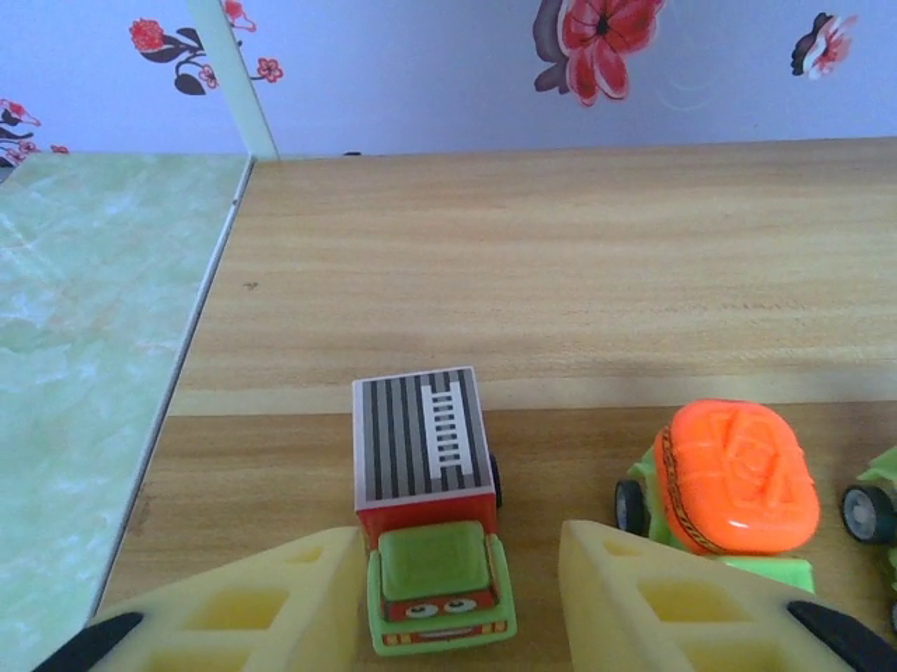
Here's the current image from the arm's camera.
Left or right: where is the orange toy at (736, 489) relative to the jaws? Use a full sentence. To grasp the orange toy at (736, 489), the jaws have to slide right.
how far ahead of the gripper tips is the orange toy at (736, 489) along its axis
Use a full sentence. Moving straight along its axis, the tool tip reaches the level of the orange toy at (736, 489) after 0.8 cm.
